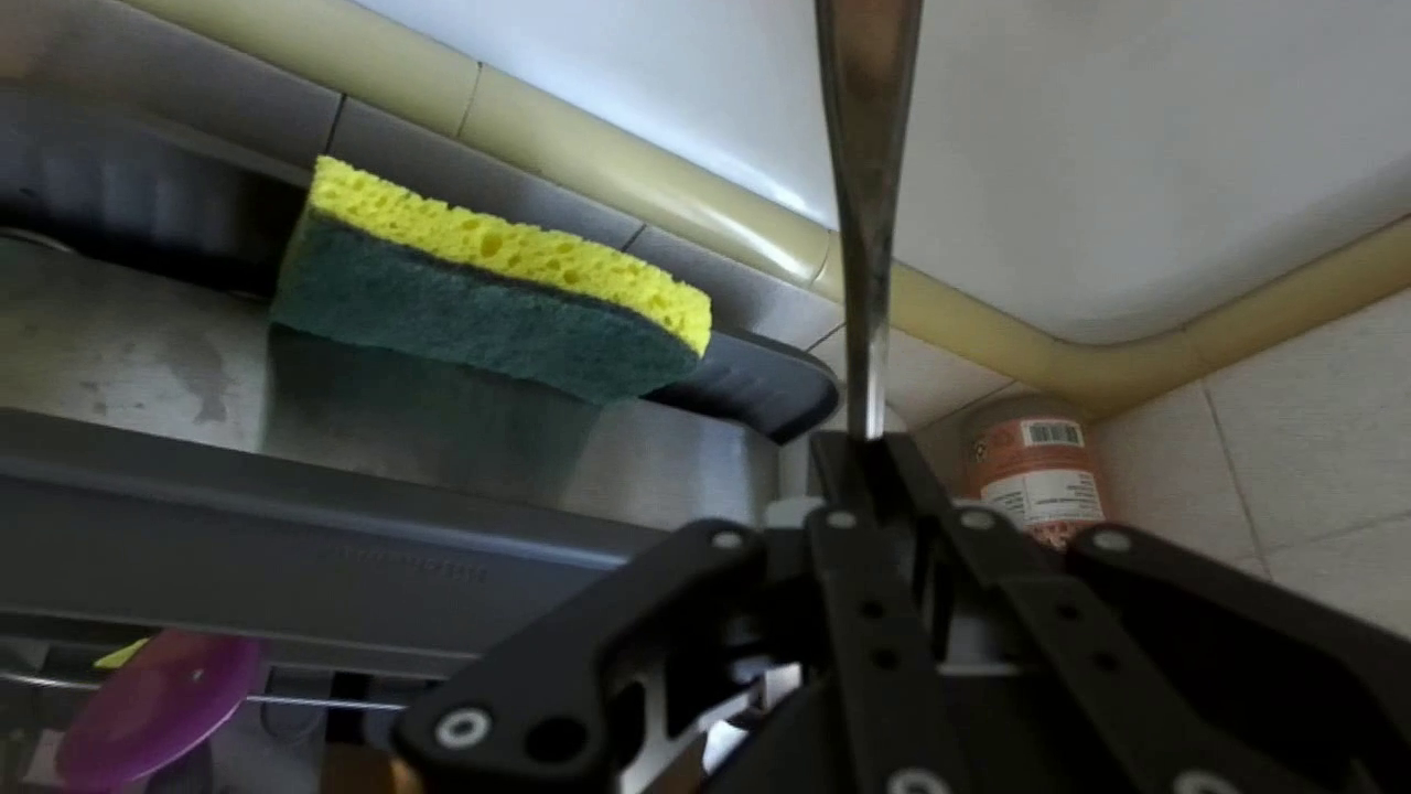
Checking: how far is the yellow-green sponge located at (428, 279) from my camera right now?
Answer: 215mm
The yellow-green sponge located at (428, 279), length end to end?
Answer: 112mm
